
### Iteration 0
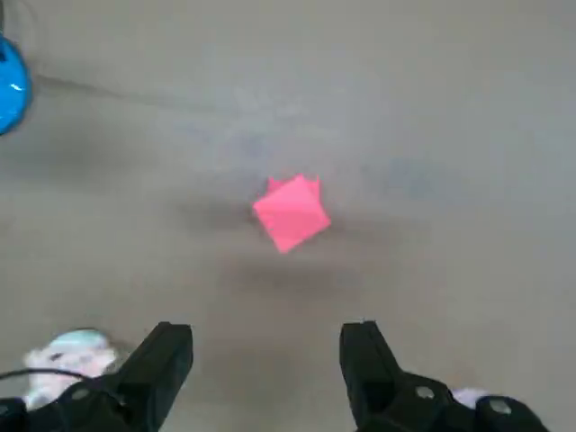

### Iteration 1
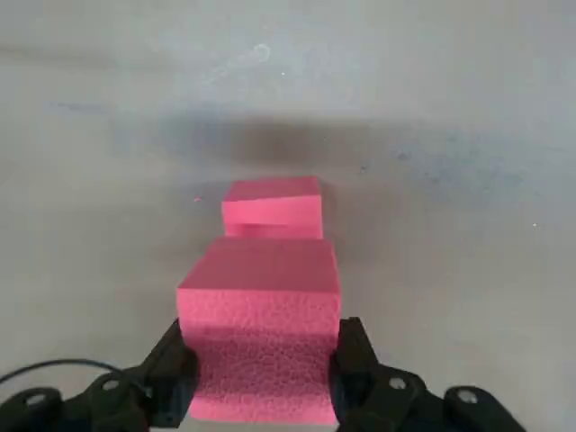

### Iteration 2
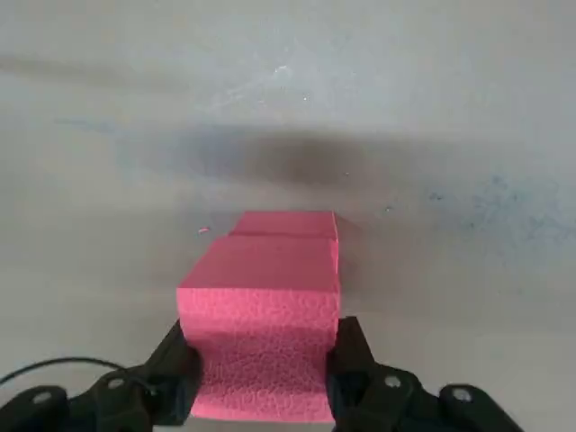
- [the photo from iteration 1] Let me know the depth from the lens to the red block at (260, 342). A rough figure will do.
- The range from the camera to the red block at (260, 342) is 12 cm.
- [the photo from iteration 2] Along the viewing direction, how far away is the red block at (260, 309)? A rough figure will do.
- In camera coordinates, the red block at (260, 309) has a depth of 12 cm.
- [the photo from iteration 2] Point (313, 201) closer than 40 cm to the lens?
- yes
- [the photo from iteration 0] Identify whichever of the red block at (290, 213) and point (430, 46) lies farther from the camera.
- In terms of distance to the camera, between the red block at (290, 213) and point (430, 46) the larger belongs to point (430, 46).
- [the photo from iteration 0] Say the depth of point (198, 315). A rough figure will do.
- The range from the camera to point (198, 315) is 50 cm.
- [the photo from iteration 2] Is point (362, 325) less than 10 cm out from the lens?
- no
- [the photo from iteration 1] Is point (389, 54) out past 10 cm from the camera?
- yes
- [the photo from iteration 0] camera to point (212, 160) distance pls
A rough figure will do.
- The scene depth at point (212, 160) is 47 cm.
